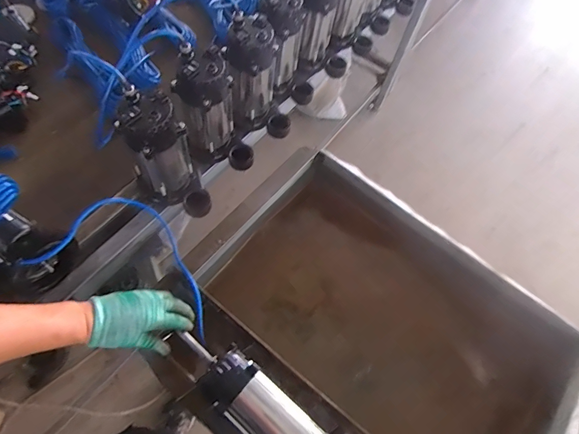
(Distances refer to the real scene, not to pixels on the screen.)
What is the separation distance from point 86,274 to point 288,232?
45.7cm

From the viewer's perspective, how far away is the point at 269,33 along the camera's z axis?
2.398ft

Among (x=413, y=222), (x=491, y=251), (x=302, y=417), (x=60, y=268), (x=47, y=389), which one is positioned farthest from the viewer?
(x=491, y=251)

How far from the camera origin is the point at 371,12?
1068 mm

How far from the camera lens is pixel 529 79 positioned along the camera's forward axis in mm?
2138

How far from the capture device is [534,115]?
201.0 cm

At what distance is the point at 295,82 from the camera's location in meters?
0.984

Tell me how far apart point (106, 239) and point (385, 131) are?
1543 mm

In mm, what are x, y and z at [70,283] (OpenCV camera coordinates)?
(-401, 123, 683)

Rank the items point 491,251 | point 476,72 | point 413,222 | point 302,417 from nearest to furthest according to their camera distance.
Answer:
point 302,417 → point 413,222 → point 491,251 → point 476,72

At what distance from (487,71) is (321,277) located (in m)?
1.821

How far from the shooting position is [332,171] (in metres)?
0.897

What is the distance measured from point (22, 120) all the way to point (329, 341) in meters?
0.873

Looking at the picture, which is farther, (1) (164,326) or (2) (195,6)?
(2) (195,6)

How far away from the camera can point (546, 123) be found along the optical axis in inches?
78.49

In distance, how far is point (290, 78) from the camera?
0.925m

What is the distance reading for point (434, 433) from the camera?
72.7 centimetres

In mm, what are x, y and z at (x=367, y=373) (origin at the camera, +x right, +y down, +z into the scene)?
(177, 355, 842)

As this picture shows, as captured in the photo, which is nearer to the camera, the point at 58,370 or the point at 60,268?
the point at 60,268

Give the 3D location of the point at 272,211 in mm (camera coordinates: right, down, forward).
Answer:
(-40, -13, 904)

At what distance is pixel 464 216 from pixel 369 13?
3.685 ft

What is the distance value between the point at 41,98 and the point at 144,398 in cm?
100.6

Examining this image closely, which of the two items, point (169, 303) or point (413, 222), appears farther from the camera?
point (413, 222)
